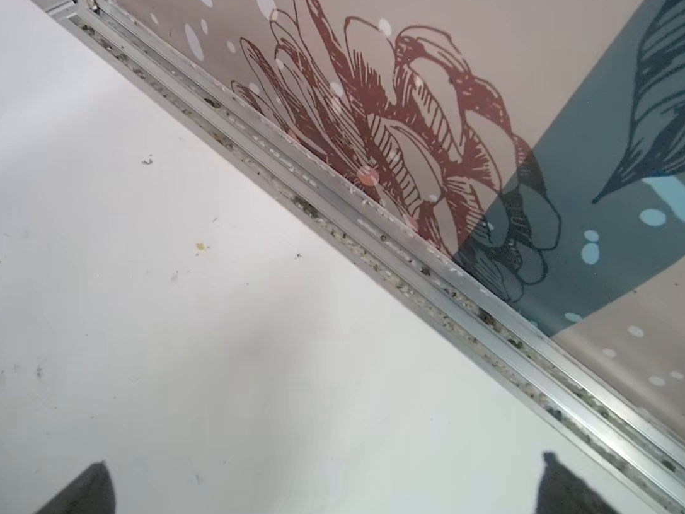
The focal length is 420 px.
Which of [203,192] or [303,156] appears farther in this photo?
[303,156]

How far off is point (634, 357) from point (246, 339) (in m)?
0.24

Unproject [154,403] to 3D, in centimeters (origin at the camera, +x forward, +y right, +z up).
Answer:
(21.0, -9.4, -6.8)

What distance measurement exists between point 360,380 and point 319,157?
0.606 feet

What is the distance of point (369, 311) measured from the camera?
9.80 inches

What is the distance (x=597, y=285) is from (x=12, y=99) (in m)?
0.39

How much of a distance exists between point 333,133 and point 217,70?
0.426 ft

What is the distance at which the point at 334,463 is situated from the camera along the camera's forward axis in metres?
0.21

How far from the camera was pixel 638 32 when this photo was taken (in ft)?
0.53

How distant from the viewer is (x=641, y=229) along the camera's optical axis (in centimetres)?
21.6

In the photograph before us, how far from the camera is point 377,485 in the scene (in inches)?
8.26

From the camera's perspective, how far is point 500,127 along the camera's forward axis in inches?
8.91

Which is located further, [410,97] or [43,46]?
[43,46]

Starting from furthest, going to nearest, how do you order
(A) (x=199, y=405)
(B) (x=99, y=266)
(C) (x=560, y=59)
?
1. (B) (x=99, y=266)
2. (A) (x=199, y=405)
3. (C) (x=560, y=59)

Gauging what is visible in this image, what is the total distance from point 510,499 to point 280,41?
29.1 cm

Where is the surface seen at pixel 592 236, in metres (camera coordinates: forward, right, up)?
(0.236, 0.136, 0.011)

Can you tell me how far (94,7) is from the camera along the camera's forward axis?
0.38 metres

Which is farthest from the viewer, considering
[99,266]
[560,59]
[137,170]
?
[137,170]

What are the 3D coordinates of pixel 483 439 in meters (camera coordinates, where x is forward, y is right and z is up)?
(0.227, 0.073, -0.088)

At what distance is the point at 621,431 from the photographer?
0.920 feet

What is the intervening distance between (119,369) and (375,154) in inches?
8.03

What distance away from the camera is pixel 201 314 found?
0.23 m

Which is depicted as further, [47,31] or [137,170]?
[47,31]
